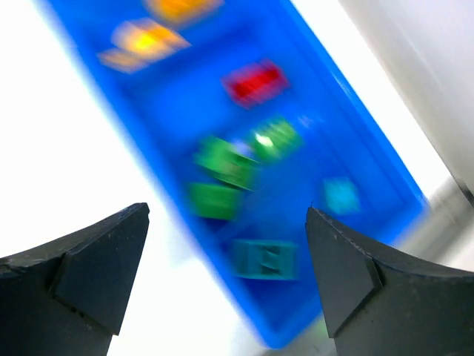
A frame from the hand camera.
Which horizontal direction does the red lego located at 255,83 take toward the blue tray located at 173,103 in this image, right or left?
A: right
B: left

B

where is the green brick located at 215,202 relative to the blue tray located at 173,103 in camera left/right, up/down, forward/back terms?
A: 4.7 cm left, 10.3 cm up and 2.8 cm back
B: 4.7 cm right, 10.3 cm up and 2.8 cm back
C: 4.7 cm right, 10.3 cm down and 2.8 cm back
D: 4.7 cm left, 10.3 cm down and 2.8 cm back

C

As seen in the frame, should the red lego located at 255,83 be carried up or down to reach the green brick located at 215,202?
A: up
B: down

B

